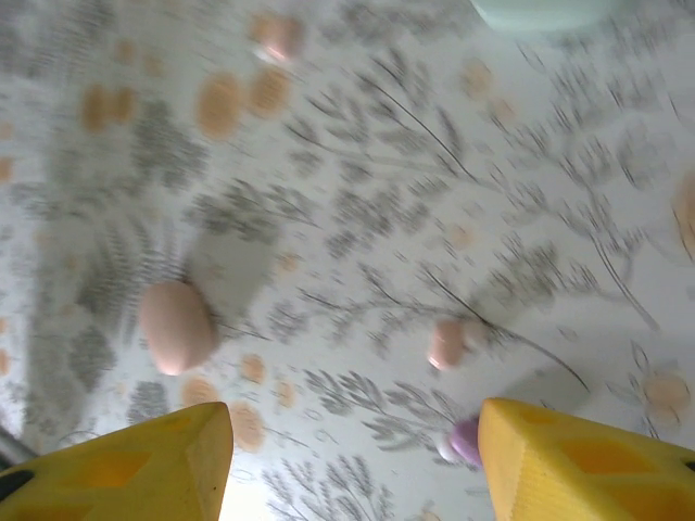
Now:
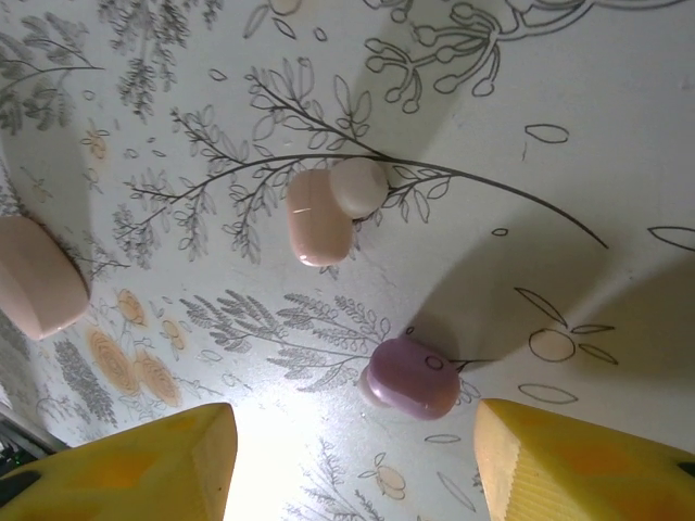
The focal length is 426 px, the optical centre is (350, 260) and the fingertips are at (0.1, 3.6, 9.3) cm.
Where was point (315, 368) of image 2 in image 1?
[400, 433]
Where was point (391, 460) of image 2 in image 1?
[436, 507]
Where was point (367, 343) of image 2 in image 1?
[445, 421]
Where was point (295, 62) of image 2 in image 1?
[451, 266]
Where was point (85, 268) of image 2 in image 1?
[222, 332]
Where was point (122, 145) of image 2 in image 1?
[310, 268]
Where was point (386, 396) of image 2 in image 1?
[448, 458]
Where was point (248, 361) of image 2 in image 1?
[344, 423]
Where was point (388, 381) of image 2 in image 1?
[454, 448]
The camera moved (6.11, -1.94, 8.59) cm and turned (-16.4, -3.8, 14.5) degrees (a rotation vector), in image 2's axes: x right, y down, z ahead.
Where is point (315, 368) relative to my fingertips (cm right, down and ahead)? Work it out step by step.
Match in image 1: (400, 433)
Lens distortion: small
With the camera's turn undone = (400, 433) rotated by (16.4, 3.8, -14.5) degrees = (449, 285)
Parallax in x = 449 − 315 = 134 px
Pixels from centre = 449 − 350 = 99 px
Depth = (focal length × move right − pixels from centre × move ahead) ÷ parallax = (426 × 6.11 − 99 × 8.59) ÷ 134 = (2602.86 − 850.41) ÷ 134 = 1752.45 ÷ 134 = 13.1 cm
Right of the camera = (x − centre x) × depth ÷ focal length = (315 − 350) × 13.1 ÷ 426 = -1.1 cm
Down from the camera = (y − centre y) × depth ÷ focal length = (368 − 260) × 13.1 ÷ 426 = 3.3 cm
From the fingertips = (right, down, depth) − fingertips = (-1.1, 3.3, 13.1) − (0.1, 3.6, 9.3) = (-1.2, -0.3, 3.8) cm
Between the fingers? no
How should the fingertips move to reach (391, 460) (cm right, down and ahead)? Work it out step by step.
Match in image 1: (436, 507)
Lens distortion: small
With the camera's turn undone = (436, 507) rotated by (16.4, 3.8, -14.5) degrees = (495, 339)
Parallax in y = 339 − 460 = -121 px
Pixels from centre = 339 − 260 = 79 px
Depth = (focal length × move down − pixels from centre × move ahead) ÷ parallax = (426 × (-1.94) − 79 × 8.59) ÷ (-121) = (-826.44 − 678.61) ÷ (-121) = -1505.05 ÷ (-121) = 12.4 cm
Right of the camera = (x − centre x) × depth ÷ focal length = (391 − 350) × 12.4 ÷ 426 = 1.2 cm
Down from the camera = (y − centre y) × depth ÷ focal length = (460 − 260) × 12.4 ÷ 426 = 5.8 cm
From the fingertips = (right, down, depth) − fingertips = (1.2, 5.8, 12.4) − (0.1, 3.6, 9.3) = (1.1, 2.2, 3.1) cm
Between the fingers? no
